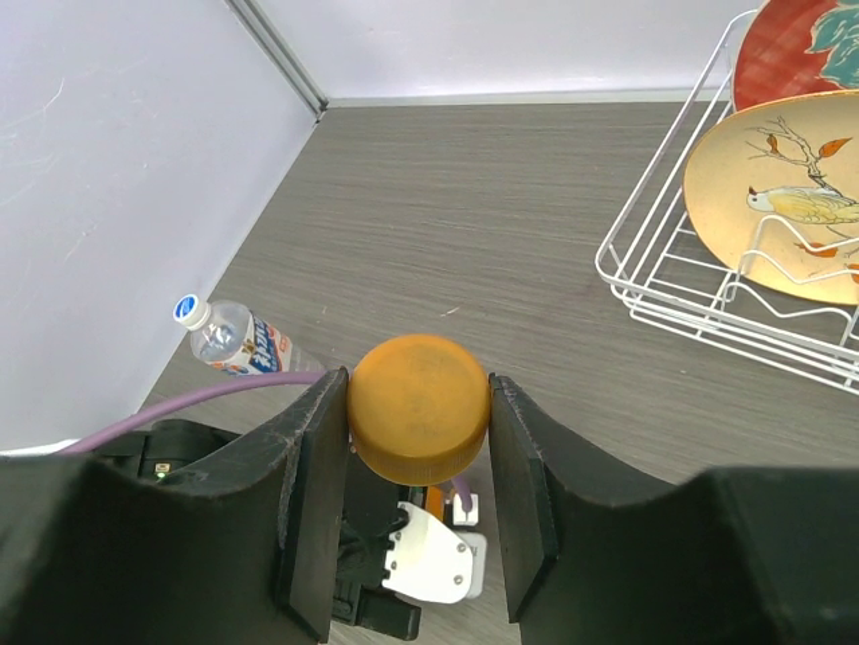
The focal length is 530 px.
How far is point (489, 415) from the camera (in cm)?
13.4
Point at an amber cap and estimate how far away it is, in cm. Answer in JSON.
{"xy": [419, 390], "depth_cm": 13.5}
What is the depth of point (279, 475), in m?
0.076
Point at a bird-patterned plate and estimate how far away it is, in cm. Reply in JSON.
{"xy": [783, 157], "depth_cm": 37.1}
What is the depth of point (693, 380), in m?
0.462
